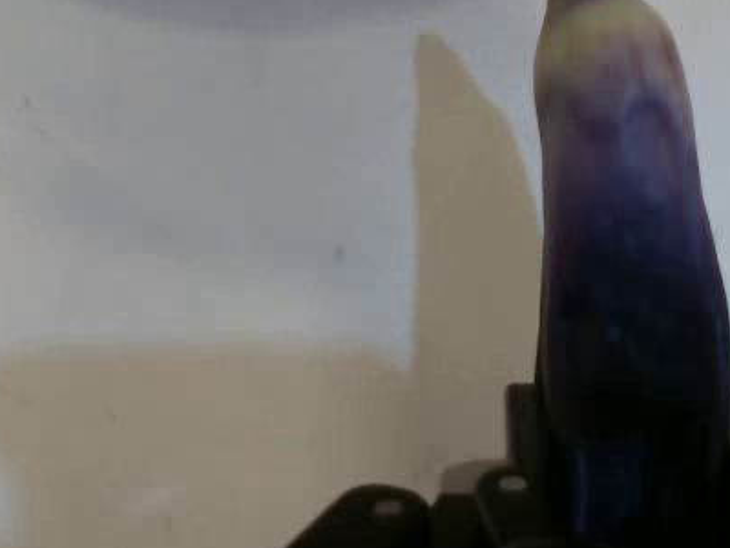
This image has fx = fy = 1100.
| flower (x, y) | Flower not found. |
| farther of the point at (x=667, y=389) and the point at (x=256, y=495) | The point at (x=256, y=495). |
| the eggplant depth (from camera) | 14.3cm. |
